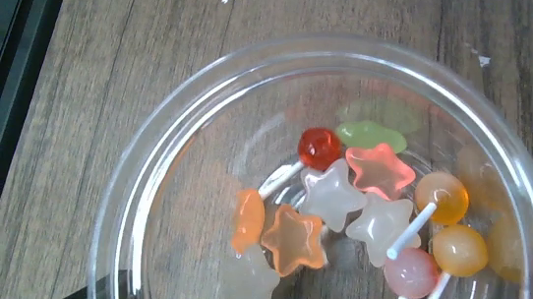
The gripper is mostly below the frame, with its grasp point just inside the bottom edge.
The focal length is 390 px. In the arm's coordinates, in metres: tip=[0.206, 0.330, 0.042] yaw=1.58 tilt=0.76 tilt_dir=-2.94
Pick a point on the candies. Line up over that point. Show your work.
Candies: pixel (329, 192)
Spot straight below the gripper: (335, 289)
Offset right in the picture ≈ 0.000 m
Offset up in the picture ≈ 0.029 m
Picture right, in the arm's axes = (cos(yaw), sin(yaw)) = (cos(1.58), sin(1.58)) = (-0.009, 1.000)
Picture up, in the arm's axes = (-sin(yaw), cos(yaw)) = (-1.000, -0.009)
Move = offset right · picture right + offset up · picture up = 0.000 · (-0.009, 1.000) + 0.029 · (-1.000, -0.009) = (-0.029, 0.000) m
Goal = tip + move = (0.206, 0.330) + (-0.029, 0.000) = (0.177, 0.330) m
Length of the move = √((-0.029)² + 0.000²) = 0.029 m
Already lined up (within 0.02 m)? 0.029 ≥ 0.02, so no
